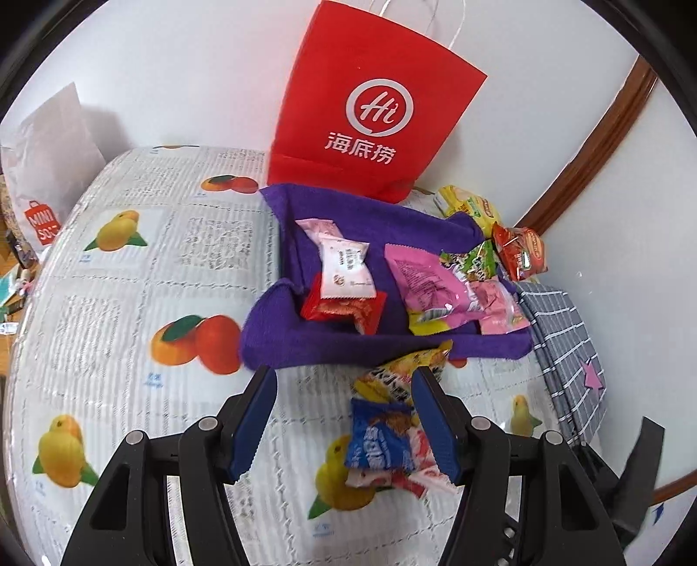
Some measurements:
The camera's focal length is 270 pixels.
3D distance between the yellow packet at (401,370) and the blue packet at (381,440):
60 millimetres.
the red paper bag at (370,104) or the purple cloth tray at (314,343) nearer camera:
The purple cloth tray.
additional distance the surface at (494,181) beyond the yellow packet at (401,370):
303 millimetres.
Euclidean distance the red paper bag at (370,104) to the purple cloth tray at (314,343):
279 millimetres.
